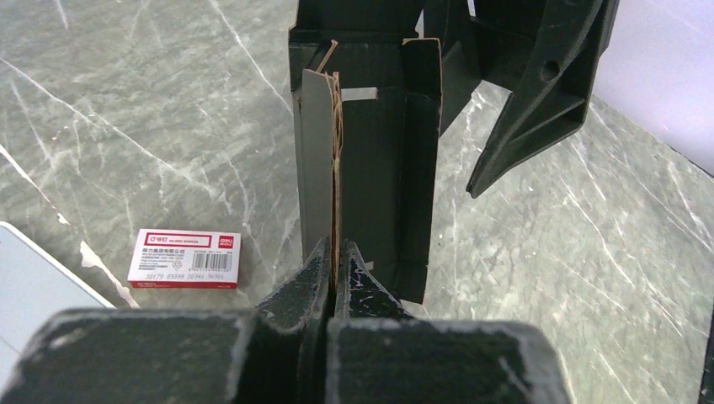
Operator: Which is farther away in this picture, pixel (535, 59) or pixel (514, 188)?
Robot: Checking pixel (535, 59) against pixel (514, 188), the farther from the camera turns out to be pixel (514, 188).
Operator: Pixel (607, 329) and pixel (149, 247): which is further from the camera?
Robot: When pixel (607, 329) and pixel (149, 247) are compared by camera distance, the farther is pixel (607, 329).
Operator: Which is nearer to us in this shot, pixel (522, 178) or pixel (582, 344)?
Robot: From the camera's viewpoint, the closer of pixel (522, 178) and pixel (582, 344) is pixel (582, 344).
Operator: In this photo, does pixel (375, 126) lie less than 10 centimeters from the point the shot was taken from? True or false?
Robot: false
Operator: Between pixel (375, 126) and pixel (522, 178), what's the distance? [cm]
Robot: The distance separating pixel (375, 126) and pixel (522, 178) is roughly 24.4 centimeters.
